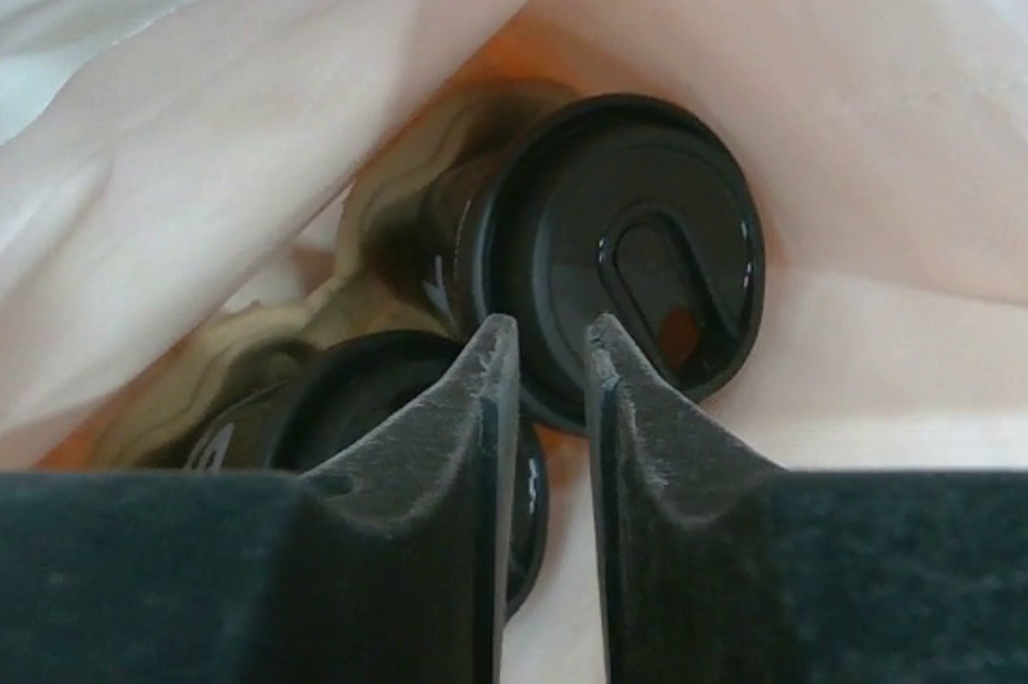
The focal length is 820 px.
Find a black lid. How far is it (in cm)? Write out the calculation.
Pixel: (613, 218)
Opposite edges: (521, 143), (713, 390)
Size in pixels = √((713 - 521)² + (390 - 143)²) = 313 px
Physical size ≈ 7.8 cm
Depth = focal length × physical size / size in pixels = 820 × 7.8 / 313 = 20.4 cm
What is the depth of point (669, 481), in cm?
7.4
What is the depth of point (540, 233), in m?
0.188
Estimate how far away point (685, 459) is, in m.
0.082
